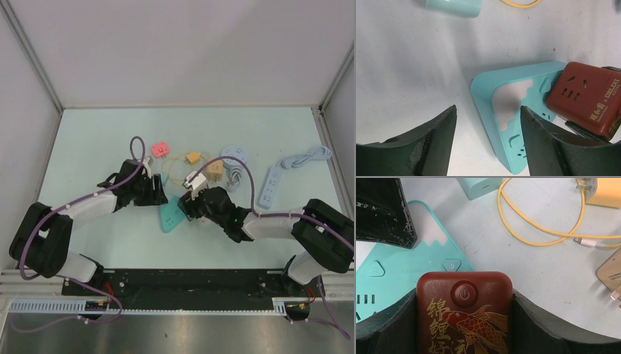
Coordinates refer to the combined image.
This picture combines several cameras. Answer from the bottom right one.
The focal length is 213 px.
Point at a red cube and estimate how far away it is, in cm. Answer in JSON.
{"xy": [464, 316], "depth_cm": 12.8}
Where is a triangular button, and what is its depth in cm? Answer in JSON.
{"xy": [451, 264], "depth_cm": 18.4}
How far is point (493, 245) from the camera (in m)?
0.230
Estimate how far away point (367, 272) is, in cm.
18.1
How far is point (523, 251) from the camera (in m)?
0.229
